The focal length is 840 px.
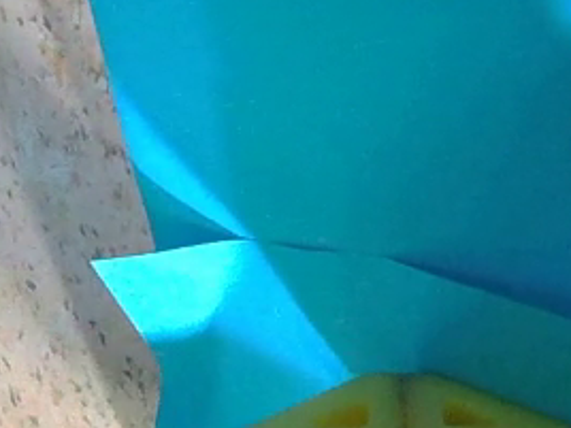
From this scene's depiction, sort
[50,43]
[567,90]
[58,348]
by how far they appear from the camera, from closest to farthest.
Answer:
[567,90], [50,43], [58,348]

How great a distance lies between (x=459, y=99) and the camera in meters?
0.075

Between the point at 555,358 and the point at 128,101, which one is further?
the point at 128,101

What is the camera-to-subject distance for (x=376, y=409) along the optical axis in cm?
8.3

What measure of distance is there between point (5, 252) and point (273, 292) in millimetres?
98

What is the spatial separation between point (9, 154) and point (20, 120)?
12 mm

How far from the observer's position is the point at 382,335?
3.76 inches

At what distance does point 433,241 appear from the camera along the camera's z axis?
0.084 m

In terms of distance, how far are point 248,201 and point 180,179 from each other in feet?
0.050

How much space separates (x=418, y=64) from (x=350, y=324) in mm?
35

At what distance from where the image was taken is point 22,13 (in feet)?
0.472

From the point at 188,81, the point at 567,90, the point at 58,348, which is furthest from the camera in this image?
the point at 58,348

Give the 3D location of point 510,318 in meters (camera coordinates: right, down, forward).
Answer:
(0.022, 0.010, 0.080)

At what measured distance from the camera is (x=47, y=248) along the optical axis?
0.168 meters

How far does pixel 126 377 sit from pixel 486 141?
4.03 inches

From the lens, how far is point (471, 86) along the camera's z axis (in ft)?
0.240

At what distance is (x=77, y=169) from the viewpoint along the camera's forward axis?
14.6cm

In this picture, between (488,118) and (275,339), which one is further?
(275,339)

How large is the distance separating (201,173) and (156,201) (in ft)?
0.046

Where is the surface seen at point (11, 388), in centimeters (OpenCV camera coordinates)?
(-6.4, 4.1, 21.6)

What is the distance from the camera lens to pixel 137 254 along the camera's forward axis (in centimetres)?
13.9

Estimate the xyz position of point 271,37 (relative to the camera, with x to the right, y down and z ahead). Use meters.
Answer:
(-0.002, -0.020, 0.093)

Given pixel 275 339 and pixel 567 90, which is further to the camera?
pixel 275 339
